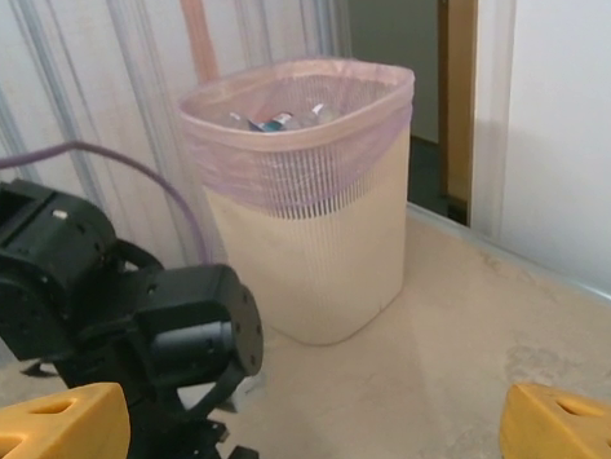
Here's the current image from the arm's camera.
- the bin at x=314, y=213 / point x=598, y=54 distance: 42.1 cm
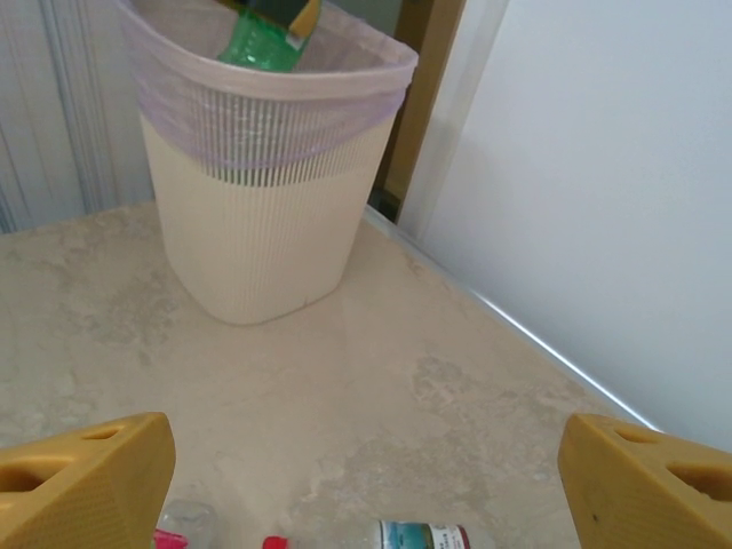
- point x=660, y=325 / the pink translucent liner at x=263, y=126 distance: 53.8 cm
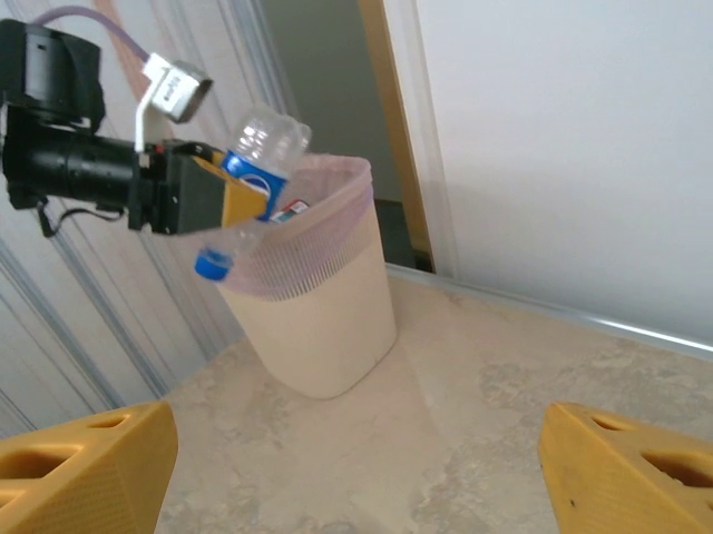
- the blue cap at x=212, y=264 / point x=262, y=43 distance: 58.9 cm
